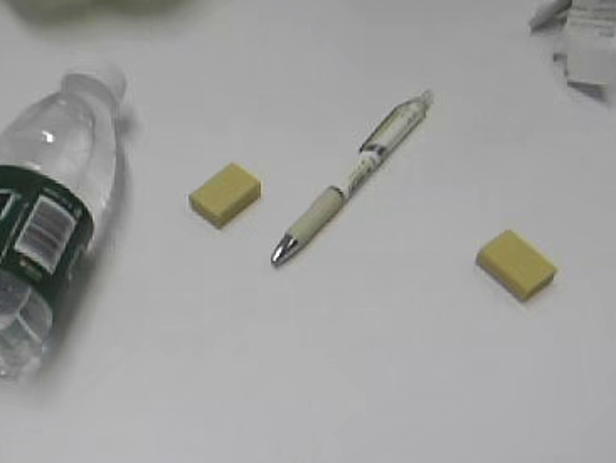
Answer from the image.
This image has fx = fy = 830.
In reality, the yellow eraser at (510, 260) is 3.4 centimeters wide.
